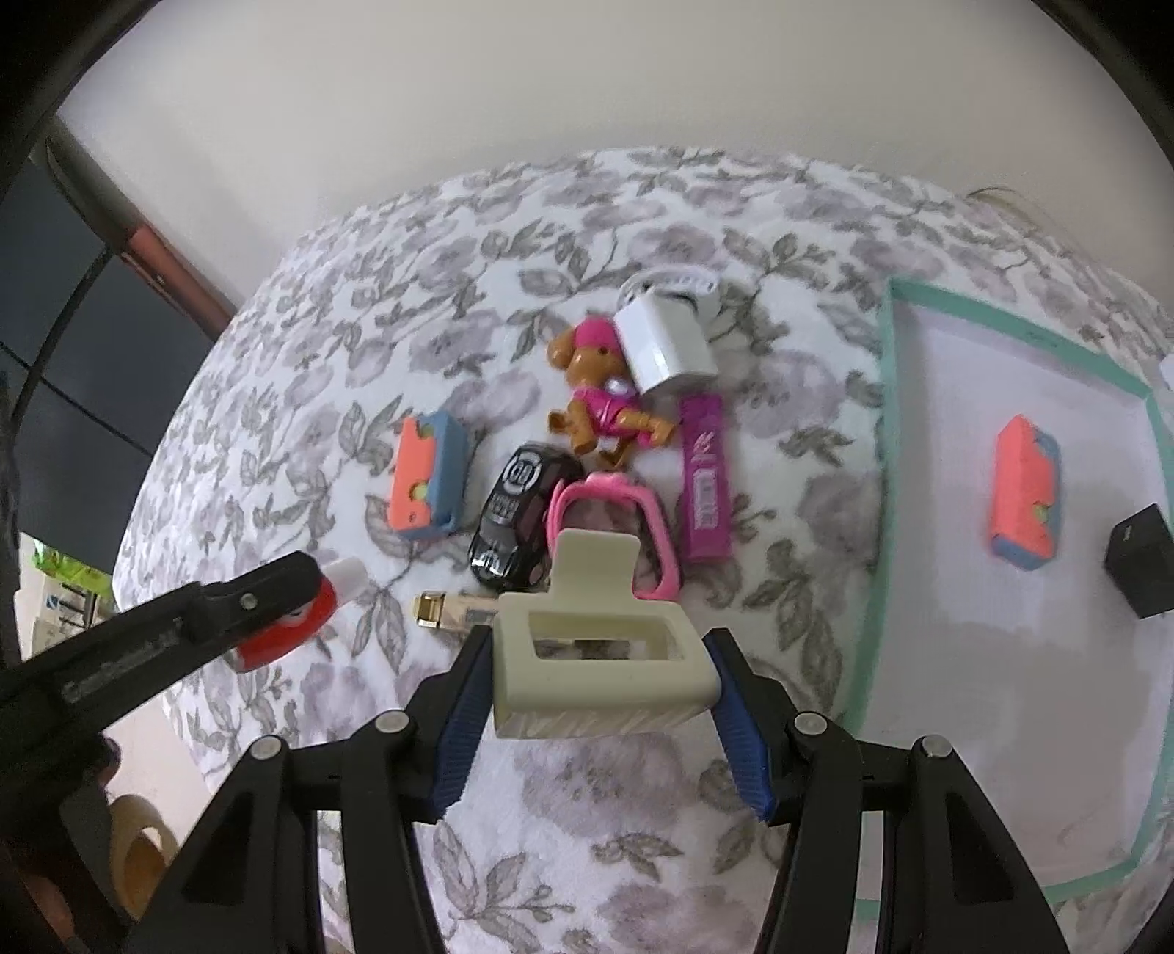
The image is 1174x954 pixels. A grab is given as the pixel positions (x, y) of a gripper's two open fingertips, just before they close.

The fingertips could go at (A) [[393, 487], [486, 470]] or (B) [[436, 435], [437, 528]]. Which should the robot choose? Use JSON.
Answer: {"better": "A", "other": "too_narrow"}

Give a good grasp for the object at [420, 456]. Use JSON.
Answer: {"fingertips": [[379, 501], [501, 473]]}

